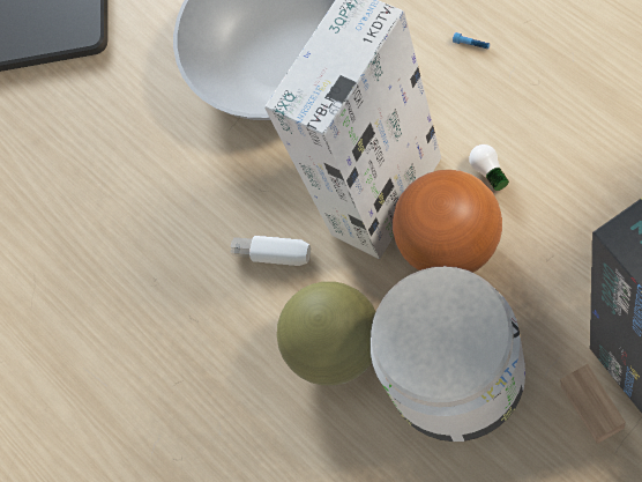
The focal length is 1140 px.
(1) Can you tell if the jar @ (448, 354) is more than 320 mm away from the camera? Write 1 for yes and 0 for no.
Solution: 1
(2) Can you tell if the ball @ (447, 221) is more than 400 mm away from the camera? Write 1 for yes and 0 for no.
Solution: 1
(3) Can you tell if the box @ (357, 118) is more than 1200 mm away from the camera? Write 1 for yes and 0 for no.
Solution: 0
